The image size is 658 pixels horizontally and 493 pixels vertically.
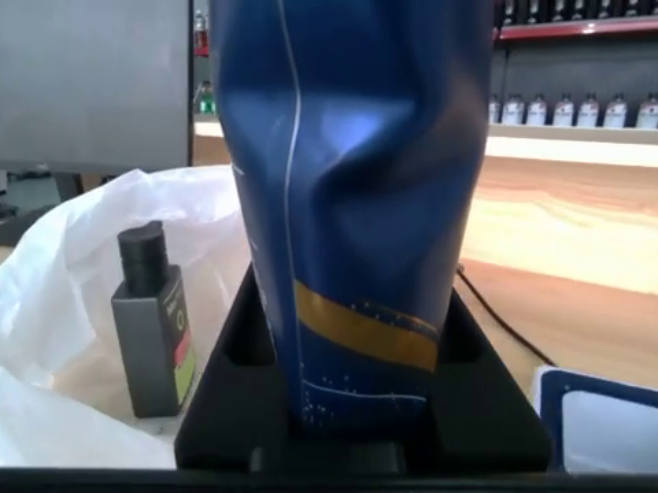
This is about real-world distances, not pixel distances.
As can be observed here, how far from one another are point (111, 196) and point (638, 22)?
1.770 metres

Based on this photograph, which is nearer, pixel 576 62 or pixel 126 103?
pixel 126 103

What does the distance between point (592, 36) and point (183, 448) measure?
79.30 inches

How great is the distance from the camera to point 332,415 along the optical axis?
70 millimetres

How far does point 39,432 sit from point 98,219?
0.452 feet

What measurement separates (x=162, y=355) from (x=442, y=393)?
26.3 centimetres

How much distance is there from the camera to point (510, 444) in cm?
6.7

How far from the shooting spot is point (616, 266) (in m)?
0.514

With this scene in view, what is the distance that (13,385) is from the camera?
0.715 ft

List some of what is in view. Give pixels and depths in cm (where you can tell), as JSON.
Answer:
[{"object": "scanner", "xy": [636, 425], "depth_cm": 24.6}, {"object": "tube", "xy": [347, 206]}]

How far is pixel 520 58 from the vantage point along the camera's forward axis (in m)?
1.793

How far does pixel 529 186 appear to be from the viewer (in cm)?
53.2

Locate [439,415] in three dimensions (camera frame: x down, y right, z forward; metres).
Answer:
(0.026, 0.017, 0.071)

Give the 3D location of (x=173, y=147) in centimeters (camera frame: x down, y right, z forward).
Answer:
(-14.3, -22.5, 64.0)

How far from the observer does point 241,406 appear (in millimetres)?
73

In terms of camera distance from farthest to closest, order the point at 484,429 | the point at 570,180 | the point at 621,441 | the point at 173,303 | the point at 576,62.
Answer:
the point at 576,62 → the point at 570,180 → the point at 173,303 → the point at 621,441 → the point at 484,429

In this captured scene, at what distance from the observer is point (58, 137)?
0.659 m

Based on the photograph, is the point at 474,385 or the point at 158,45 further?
the point at 158,45
